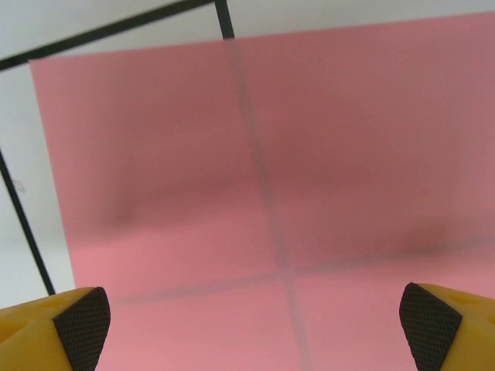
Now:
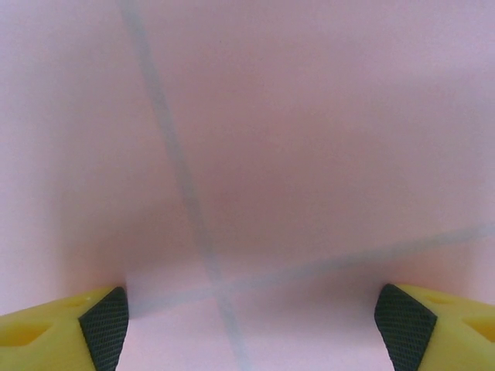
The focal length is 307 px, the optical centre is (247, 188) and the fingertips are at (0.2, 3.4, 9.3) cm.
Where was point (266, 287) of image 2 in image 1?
[324, 275]
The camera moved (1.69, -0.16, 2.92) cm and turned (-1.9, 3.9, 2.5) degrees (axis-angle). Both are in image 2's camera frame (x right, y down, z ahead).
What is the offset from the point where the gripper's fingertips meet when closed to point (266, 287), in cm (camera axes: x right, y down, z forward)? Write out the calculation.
Match in image 1: (324, 275)
Lens distortion: small
With the camera's turn undone = (324, 275) rotated by (1.9, -3.9, -2.5) degrees = (305, 260)
Parallax in x = 305 − 266 = 39 px
Pixels from centre = 305 − 247 = 58 px
Depth = (focal length × move right − pixels from centre × move ahead) ÷ parallax = (307 × 1.69 − 58 × 2.92) ÷ 39 = (518.83 − 169.36) ÷ 39 = 349.47 ÷ 39 = 9.0 cm
Right of the camera = (x − centre x) × depth ÷ focal length = (266 − 247) × 9.0 ÷ 307 = 0.6 cm
Down from the camera = (y − centre y) × depth ÷ focal length = (287 − 188) × 9.0 ÷ 307 = 2.9 cm
From the fingertips = (right, down, depth) − fingertips = (0.6, 2.9, 9.0) − (0.2, 3.4, 9.3) = (0.4, -0.5, -0.3) cm
Is that point where the fingertips would close? yes
